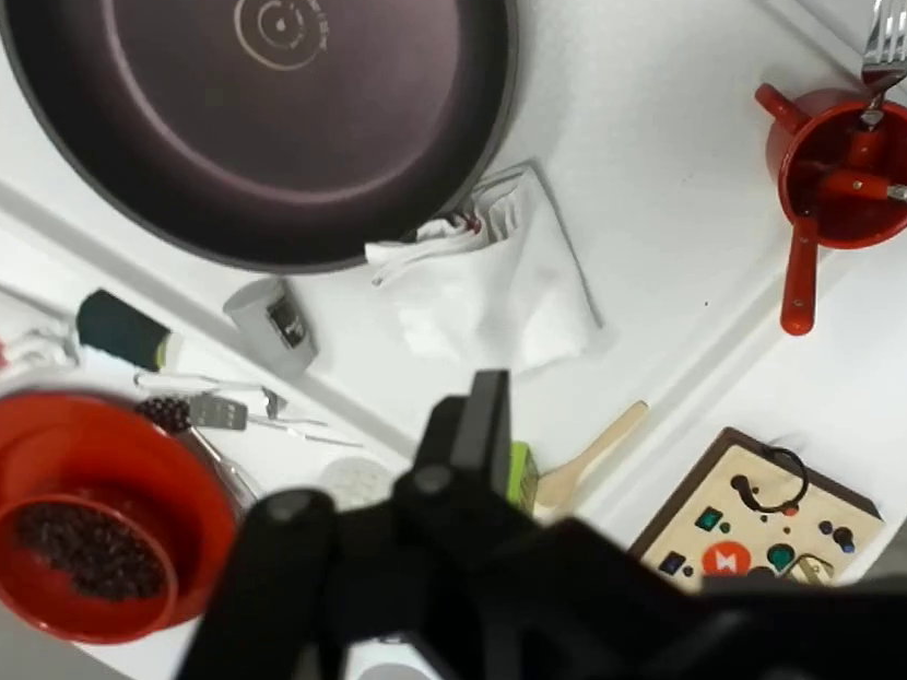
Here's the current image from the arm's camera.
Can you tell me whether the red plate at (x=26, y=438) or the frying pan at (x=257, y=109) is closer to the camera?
the frying pan
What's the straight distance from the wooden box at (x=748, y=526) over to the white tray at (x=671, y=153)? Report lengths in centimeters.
30.5 cm
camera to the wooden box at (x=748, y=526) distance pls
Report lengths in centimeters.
64.2 cm
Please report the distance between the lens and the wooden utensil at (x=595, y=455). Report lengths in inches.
25.2 in
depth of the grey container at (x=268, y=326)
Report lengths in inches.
22.9 in
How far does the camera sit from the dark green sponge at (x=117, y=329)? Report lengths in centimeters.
61.7 cm
